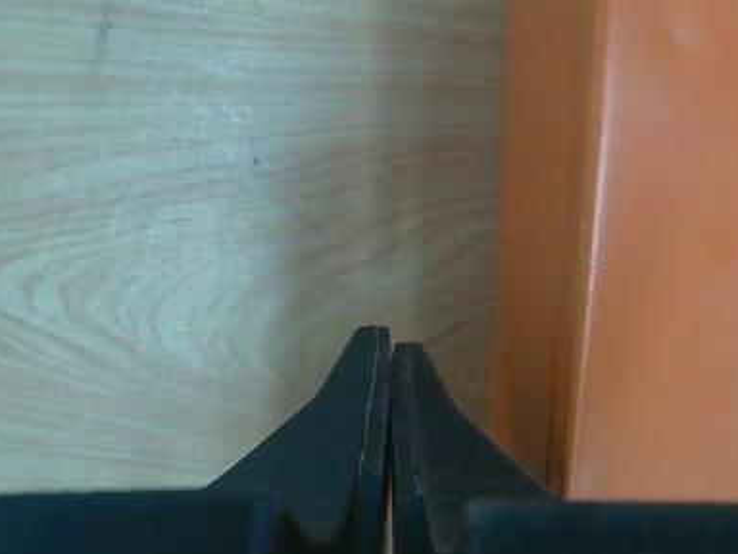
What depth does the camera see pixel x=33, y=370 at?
About 170 millimetres.
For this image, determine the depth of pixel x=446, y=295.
Close to 167 millimetres.
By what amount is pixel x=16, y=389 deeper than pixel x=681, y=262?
The gap is 69 millimetres.
